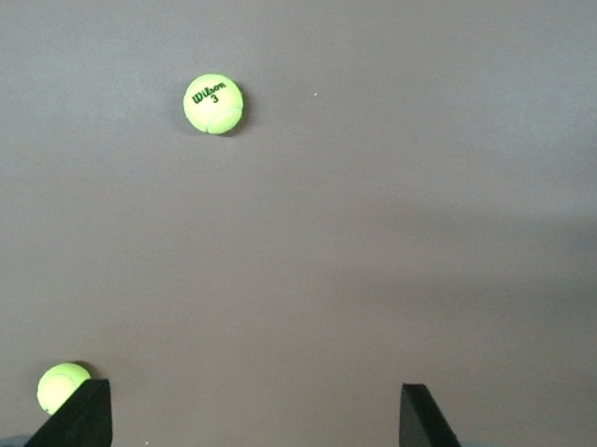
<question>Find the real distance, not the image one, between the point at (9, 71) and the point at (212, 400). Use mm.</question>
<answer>503</answer>
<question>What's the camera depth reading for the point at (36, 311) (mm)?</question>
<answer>654</answer>
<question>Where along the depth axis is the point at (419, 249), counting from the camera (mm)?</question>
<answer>643</answer>
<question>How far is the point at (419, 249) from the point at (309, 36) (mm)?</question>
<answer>302</answer>
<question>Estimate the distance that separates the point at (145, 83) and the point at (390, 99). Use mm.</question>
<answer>305</answer>
